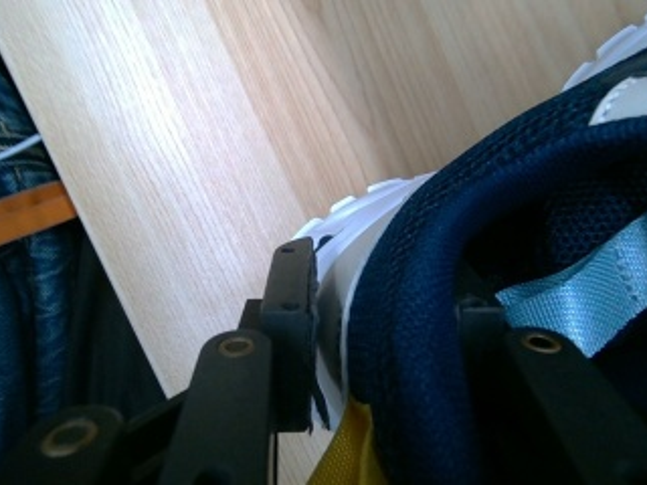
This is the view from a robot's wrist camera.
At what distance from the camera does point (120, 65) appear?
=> 17.6 centimetres
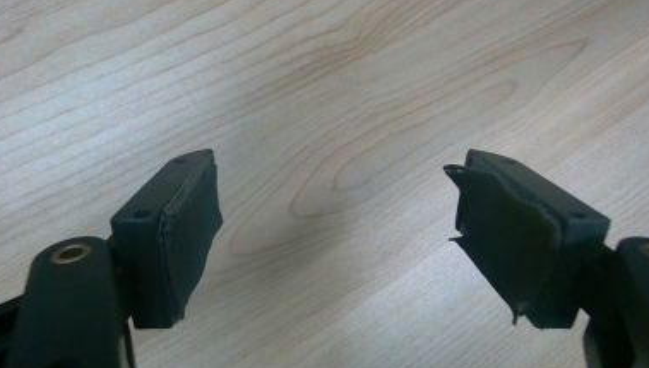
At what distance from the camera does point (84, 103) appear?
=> 15.2 centimetres
